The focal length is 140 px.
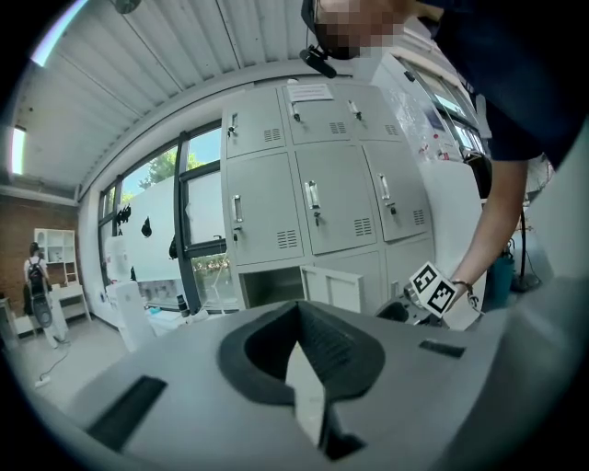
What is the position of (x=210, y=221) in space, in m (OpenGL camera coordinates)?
(-0.835, 0.134, -1.243)

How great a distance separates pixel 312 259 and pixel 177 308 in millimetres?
1758

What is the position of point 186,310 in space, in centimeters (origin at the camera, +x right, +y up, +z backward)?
(-113.6, -79.0, -112.9)

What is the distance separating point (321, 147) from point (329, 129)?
0.110 metres

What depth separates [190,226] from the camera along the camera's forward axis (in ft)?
4.124

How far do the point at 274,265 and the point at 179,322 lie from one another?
1384 mm

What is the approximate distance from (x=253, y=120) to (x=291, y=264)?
2.155 ft

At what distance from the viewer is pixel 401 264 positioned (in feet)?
1.605

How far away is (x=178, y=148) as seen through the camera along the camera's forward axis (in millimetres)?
1227

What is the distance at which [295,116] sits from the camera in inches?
19.10

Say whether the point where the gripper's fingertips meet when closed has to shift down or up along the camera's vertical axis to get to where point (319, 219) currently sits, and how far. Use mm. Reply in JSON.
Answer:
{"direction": "up", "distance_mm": 110}

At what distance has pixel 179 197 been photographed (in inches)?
47.85

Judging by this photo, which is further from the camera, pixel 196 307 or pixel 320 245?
pixel 196 307

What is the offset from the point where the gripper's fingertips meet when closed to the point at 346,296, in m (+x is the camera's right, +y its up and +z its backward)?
(0.115, -0.096, -0.200)

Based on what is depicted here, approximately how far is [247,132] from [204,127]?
4.869 feet

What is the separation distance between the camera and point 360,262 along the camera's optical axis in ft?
1.614

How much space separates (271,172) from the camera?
0.506 metres

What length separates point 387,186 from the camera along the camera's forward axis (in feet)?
1.619

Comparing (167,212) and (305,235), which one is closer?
(305,235)

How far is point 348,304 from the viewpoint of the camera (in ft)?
1.006

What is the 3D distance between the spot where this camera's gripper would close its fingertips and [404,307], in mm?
302

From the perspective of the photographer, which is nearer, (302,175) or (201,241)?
(302,175)

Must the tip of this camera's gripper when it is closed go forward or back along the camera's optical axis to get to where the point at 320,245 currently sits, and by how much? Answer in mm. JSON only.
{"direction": "forward", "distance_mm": 384}

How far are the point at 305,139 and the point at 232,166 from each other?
0.319 metres

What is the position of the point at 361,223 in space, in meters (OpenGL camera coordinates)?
(0.247, 0.044, -0.494)
